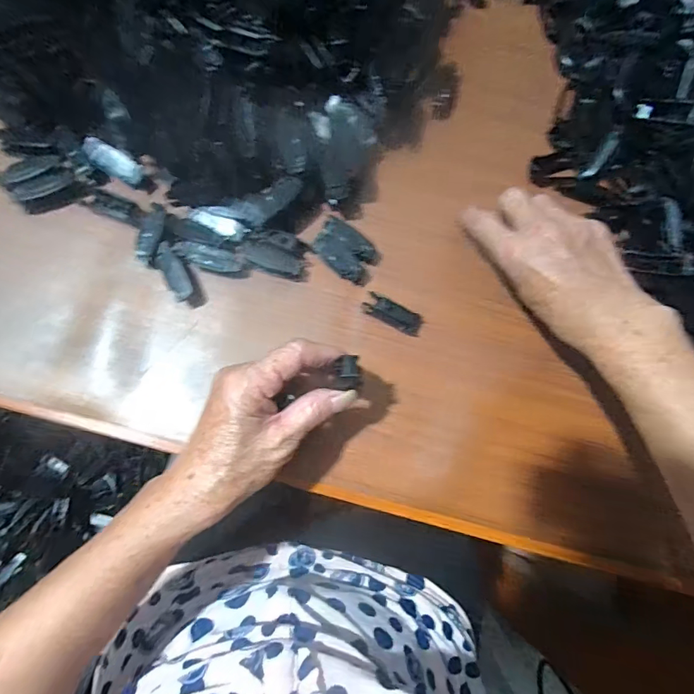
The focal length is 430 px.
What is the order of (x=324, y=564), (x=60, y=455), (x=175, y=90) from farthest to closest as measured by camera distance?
1. (x=60, y=455)
2. (x=324, y=564)
3. (x=175, y=90)

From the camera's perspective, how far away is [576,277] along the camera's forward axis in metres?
0.29

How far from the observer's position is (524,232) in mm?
313

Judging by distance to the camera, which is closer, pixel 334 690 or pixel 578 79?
pixel 334 690

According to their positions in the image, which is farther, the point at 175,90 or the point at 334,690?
the point at 175,90

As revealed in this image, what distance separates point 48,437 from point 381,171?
0.65 m

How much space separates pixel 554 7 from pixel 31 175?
0.50 meters

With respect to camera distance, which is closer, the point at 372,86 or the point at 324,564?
the point at 372,86

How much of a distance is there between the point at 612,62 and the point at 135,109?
42.6 centimetres

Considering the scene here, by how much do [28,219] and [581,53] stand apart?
520 mm

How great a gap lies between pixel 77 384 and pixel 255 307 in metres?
0.15

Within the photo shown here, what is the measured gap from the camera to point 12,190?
344 mm

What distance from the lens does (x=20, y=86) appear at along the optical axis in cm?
33.3

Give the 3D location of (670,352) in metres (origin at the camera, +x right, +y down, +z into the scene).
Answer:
(0.192, 0.003, 0.258)

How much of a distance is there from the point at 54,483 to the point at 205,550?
0.33 m

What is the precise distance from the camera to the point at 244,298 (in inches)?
13.92

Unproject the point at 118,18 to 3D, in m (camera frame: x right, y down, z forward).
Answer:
(-0.159, -0.229, 0.302)

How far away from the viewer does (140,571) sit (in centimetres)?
24.6

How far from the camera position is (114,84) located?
320 mm

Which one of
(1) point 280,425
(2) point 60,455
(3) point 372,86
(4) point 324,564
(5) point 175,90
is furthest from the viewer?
(2) point 60,455

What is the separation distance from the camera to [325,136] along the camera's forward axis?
348mm

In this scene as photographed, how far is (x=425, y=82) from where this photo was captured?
1.294 feet

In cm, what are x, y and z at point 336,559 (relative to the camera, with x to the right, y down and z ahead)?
(-1.0, 20.4, 41.5)
